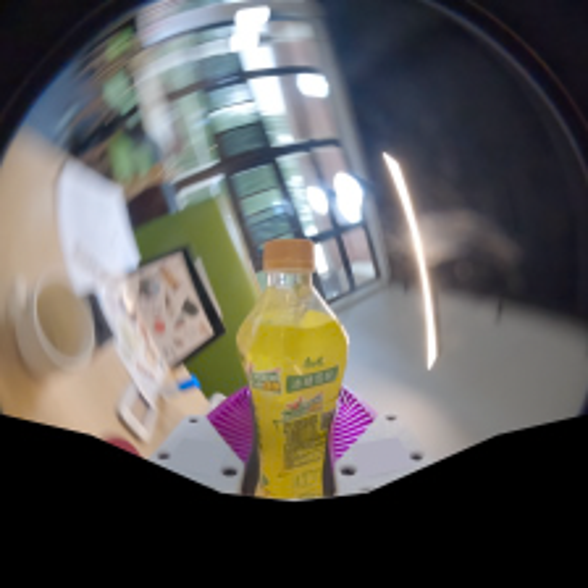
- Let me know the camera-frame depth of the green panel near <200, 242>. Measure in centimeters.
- 95.8 centimeters
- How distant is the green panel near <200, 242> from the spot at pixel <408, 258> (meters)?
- 2.301 meters
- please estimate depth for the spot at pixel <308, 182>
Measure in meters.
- 2.622 meters
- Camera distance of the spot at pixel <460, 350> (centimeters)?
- 123.6 centimeters
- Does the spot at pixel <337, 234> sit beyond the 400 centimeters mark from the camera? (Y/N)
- N
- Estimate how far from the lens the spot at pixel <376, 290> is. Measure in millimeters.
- 2778 millimeters
